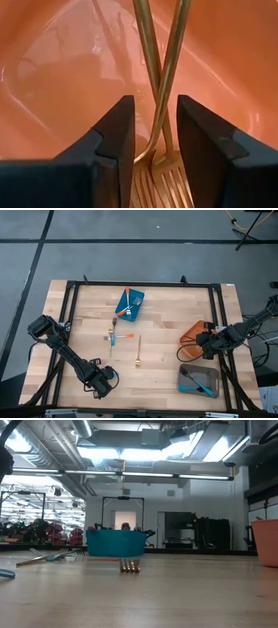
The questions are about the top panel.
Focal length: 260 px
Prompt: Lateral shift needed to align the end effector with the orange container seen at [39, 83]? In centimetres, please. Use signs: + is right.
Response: -7

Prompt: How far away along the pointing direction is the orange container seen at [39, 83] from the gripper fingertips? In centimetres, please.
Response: 6

